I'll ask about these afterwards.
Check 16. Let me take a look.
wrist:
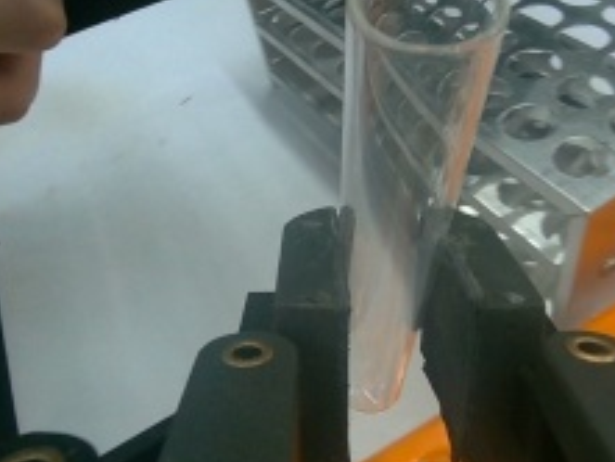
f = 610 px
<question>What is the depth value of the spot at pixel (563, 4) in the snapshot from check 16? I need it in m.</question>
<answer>0.239 m.</answer>
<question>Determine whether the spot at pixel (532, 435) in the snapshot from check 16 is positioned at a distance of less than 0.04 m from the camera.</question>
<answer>No.</answer>
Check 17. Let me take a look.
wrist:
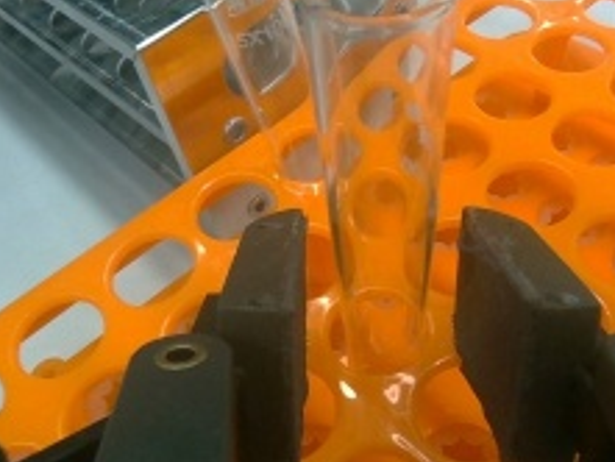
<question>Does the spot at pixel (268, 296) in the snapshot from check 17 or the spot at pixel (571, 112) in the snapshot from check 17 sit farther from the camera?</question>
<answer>The spot at pixel (571, 112) in the snapshot from check 17.</answer>
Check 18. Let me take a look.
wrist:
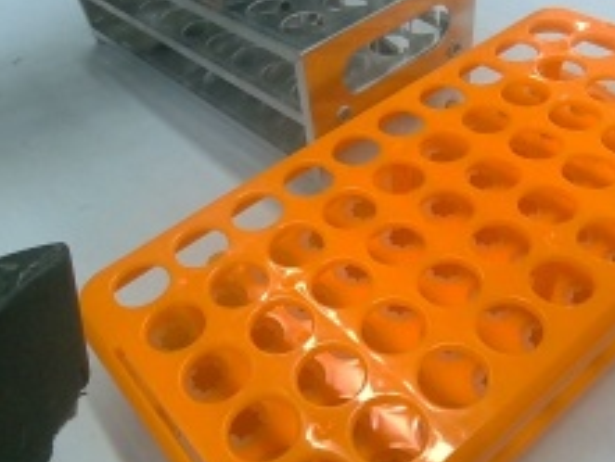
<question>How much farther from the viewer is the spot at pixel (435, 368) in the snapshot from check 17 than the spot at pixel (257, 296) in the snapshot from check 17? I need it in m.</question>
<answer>0.026 m.</answer>
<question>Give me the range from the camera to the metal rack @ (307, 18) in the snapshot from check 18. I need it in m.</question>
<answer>0.253 m.</answer>
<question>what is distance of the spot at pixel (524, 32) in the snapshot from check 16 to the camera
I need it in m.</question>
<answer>0.231 m.</answer>
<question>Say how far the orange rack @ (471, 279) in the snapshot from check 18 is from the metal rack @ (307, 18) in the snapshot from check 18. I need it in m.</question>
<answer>0.135 m.</answer>
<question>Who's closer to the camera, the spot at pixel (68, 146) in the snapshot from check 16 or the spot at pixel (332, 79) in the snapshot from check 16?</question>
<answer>The spot at pixel (332, 79) in the snapshot from check 16.</answer>
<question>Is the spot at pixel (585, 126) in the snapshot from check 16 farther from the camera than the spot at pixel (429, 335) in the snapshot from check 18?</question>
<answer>Yes.</answer>
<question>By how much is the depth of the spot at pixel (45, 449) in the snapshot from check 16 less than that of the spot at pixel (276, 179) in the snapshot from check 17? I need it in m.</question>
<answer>0.079 m.</answer>
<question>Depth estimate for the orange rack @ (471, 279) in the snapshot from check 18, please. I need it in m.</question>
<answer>0.179 m.</answer>
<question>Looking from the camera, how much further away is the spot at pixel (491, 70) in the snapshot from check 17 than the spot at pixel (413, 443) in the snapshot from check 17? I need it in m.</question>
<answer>0.055 m.</answer>
